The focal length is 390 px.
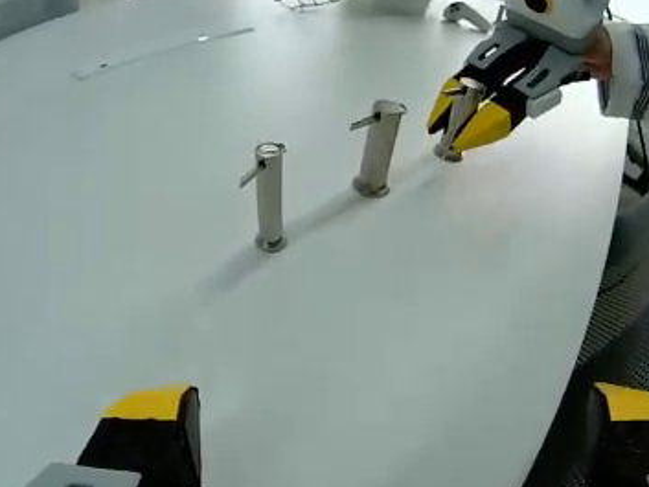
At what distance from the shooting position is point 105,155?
11.06 inches

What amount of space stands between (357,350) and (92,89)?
416mm

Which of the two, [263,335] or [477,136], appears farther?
[477,136]

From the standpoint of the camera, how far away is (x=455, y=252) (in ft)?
0.77

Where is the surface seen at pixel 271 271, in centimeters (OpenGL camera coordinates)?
(-3.0, -1.5, -21.3)

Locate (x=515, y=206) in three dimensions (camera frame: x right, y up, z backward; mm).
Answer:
(148, 28, -275)

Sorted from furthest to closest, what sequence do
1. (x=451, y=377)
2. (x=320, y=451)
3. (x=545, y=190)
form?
1. (x=545, y=190)
2. (x=451, y=377)
3. (x=320, y=451)

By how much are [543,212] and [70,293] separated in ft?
1.10

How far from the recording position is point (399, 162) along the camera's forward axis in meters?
0.30

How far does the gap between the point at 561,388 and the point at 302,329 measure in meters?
0.14

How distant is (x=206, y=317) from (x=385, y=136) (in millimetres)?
151

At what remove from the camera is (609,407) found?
0.08 metres

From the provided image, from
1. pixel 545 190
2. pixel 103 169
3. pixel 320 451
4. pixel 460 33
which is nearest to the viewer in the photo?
pixel 320 451

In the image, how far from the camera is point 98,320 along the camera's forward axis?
0.585ft

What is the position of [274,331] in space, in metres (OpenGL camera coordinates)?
(-0.025, -0.043, -0.187)

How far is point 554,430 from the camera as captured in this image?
6.42 inches

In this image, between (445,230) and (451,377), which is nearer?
(451,377)

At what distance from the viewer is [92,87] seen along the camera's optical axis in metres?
0.38

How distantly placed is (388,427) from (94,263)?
0.18 m

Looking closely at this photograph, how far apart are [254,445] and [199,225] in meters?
0.14

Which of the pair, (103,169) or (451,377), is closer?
(451,377)

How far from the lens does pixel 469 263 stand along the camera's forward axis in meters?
0.23

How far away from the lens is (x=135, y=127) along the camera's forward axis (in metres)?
0.31
